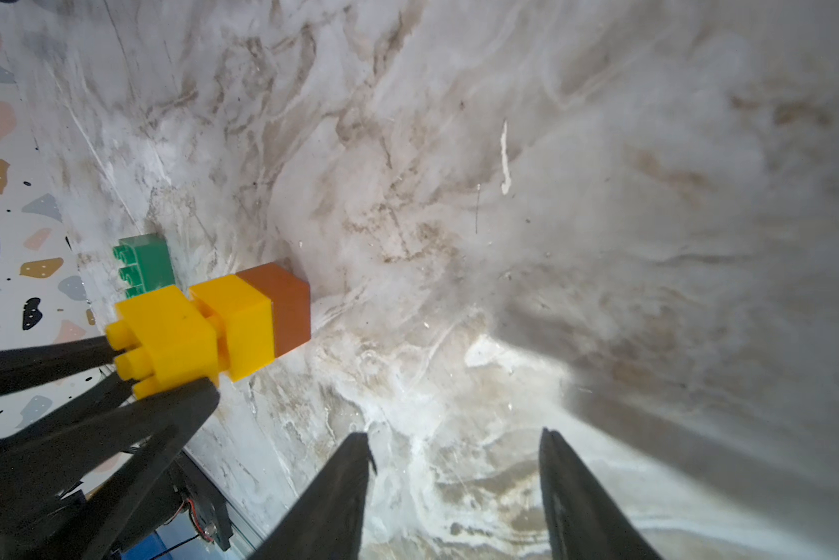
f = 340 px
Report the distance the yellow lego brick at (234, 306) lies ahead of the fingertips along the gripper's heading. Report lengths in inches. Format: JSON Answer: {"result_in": 2.1}
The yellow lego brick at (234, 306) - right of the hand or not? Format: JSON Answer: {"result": false}
